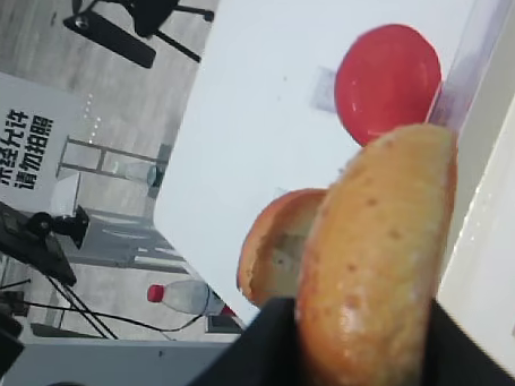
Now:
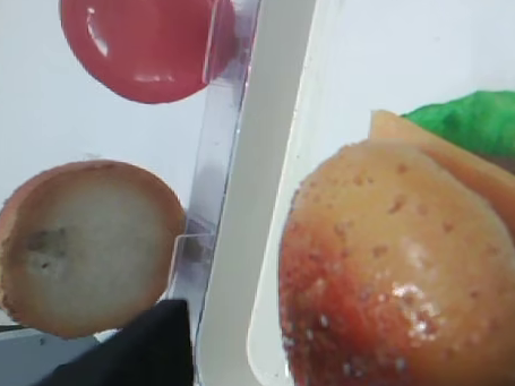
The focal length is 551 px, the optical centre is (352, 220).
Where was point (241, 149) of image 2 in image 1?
hidden
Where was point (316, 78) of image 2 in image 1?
[508, 146]
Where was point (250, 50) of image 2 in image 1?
[458, 121]
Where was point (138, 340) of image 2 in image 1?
on the gripper
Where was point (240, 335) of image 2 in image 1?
hidden
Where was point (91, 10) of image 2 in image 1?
[353, 83]
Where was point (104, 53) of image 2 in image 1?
[354, 112]
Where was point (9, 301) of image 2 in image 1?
[253, 284]
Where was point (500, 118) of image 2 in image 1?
out of view
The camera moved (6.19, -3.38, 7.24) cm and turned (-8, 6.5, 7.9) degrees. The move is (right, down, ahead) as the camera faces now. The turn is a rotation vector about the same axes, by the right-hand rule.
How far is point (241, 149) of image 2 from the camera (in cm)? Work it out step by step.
In image 1: hidden, so can't triangulate
Estimated depth ~ 25.6 cm
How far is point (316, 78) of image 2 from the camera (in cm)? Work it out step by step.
In image 1: (508, 146)
Lens distortion: small
Corrected for the turn = (508, 146) rotated by (8, -6.5, -7.9) degrees = (429, 52)
Disparity in x = 429 - 316 = 113 px
Pixels from centre = 429 - 352 = 77 px
Depth = (focal length * move right - pixels from centre * move ahead) / disparity = (551 * 6.19 - 77 * 7.24) / 113 = (3410.69 - 557.48) / 113 = 2853.21 / 113 = 25.2 cm
